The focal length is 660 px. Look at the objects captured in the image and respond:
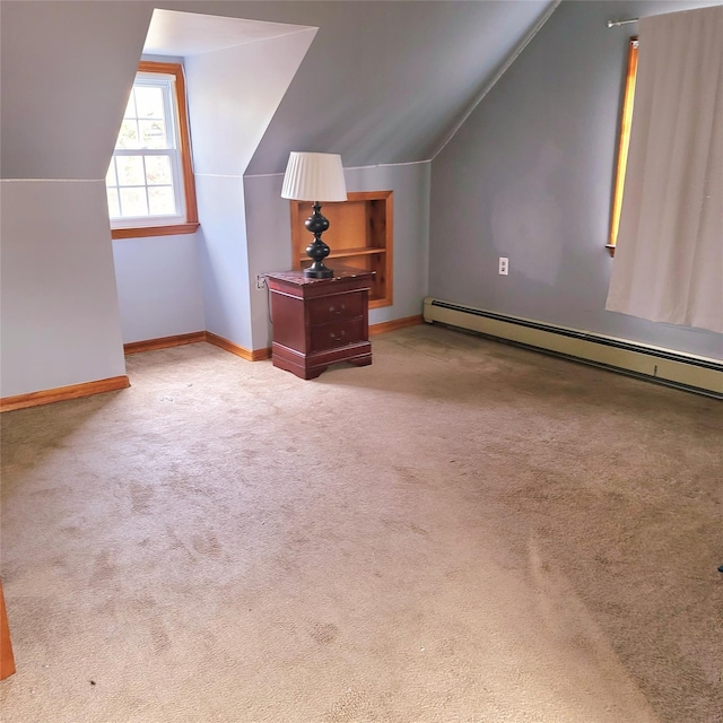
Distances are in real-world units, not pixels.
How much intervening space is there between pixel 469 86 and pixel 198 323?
7.78ft

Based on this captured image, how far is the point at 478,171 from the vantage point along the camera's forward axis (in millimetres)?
4477

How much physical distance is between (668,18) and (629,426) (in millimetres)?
1936

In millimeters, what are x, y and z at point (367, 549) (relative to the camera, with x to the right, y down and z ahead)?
(20, 620, 2191)

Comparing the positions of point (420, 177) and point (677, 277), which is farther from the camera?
point (420, 177)

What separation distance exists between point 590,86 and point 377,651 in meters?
3.28

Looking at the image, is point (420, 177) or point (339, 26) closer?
point (339, 26)

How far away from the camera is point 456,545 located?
2.21m

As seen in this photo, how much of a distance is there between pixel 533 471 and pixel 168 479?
148 cm

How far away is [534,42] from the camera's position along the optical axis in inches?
156

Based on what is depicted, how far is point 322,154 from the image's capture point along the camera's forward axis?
3627mm

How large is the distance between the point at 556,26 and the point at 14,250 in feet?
10.4

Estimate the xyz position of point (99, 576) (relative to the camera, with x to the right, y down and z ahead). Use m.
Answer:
(-0.81, 0.67, 2.07)

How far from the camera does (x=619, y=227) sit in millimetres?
3527

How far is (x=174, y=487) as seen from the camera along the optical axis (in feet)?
8.61

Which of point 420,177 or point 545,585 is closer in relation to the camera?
point 545,585

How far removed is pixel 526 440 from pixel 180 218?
109 inches

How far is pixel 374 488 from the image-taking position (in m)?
2.58

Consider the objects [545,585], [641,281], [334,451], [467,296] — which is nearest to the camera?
[545,585]

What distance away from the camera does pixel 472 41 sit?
3.66 metres

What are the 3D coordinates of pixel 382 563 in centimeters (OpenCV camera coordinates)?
(7, 64, 212)

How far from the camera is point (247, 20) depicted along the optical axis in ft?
9.71

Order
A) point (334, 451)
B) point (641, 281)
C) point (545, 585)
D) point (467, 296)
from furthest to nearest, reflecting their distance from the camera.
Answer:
point (467, 296)
point (641, 281)
point (334, 451)
point (545, 585)
